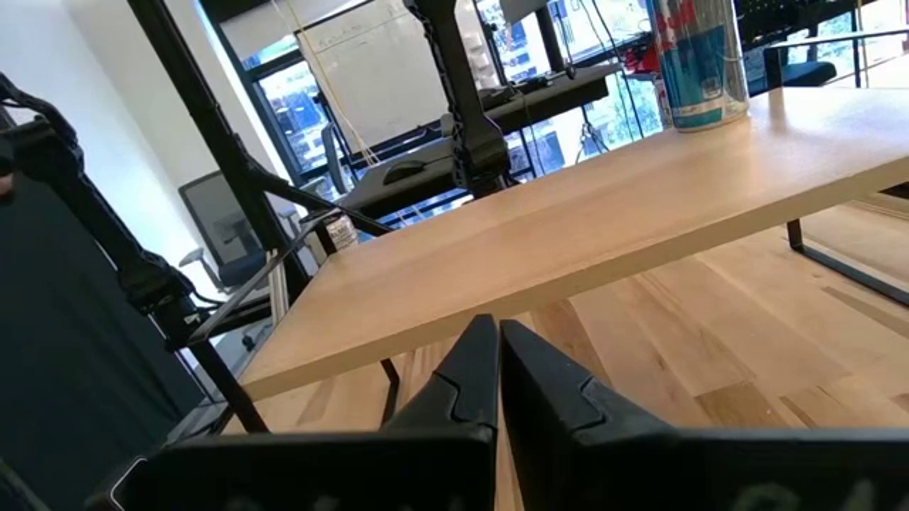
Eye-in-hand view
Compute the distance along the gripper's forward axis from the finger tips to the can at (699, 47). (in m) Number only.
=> 0.256
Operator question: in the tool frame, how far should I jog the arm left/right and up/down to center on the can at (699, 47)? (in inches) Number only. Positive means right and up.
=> (6.1, 3.1)
